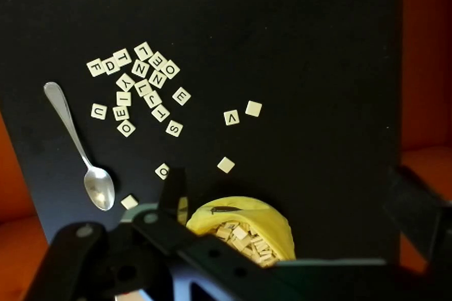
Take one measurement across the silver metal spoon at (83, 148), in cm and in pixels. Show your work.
Physical span ≈ 19.7 cm
Edge pixels: (56, 83), (109, 209)
Span in pixels = sqrt((109 - 56)^2 + (209 - 83)^2) = 137 px
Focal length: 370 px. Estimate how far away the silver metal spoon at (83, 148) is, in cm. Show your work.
Distance from the camera = focal length * physical span / span in pixels = 370 * 19.7 / 137 = 53.2 cm
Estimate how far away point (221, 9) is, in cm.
47.2
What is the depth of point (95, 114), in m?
0.517
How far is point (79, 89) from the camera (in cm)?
50.6
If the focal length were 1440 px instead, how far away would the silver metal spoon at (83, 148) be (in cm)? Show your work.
Distance from the camera = focal length * physical span / span in pixels = 1440 * 19.7 / 137 = 207.1 cm
